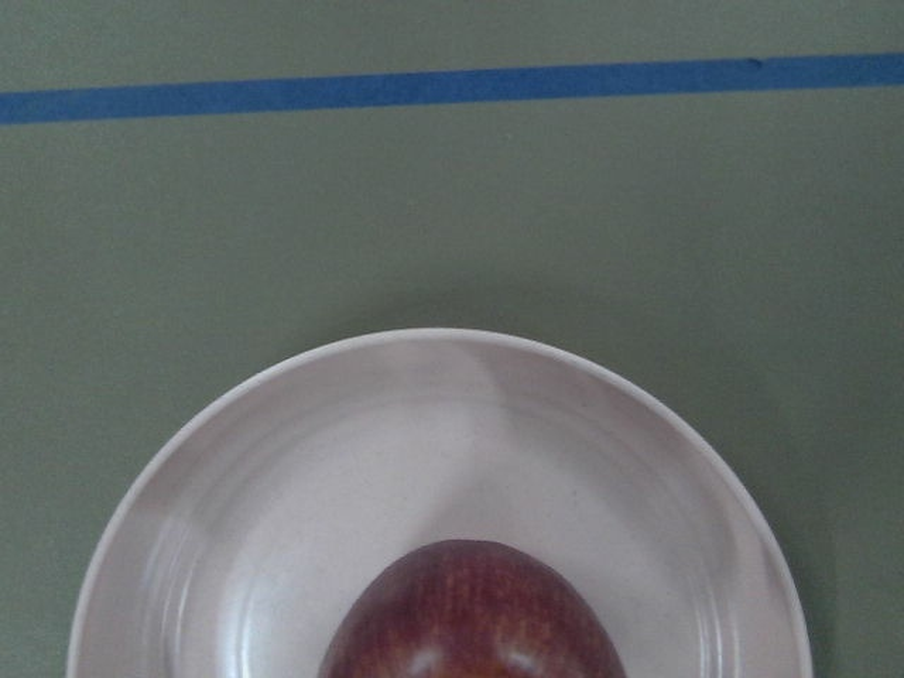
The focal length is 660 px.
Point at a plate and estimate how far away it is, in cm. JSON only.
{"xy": [377, 445], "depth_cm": 19.9}
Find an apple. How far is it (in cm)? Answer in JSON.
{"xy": [462, 608], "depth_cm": 14.0}
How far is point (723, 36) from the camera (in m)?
0.20
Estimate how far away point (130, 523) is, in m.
0.18
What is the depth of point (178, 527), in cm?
19.1
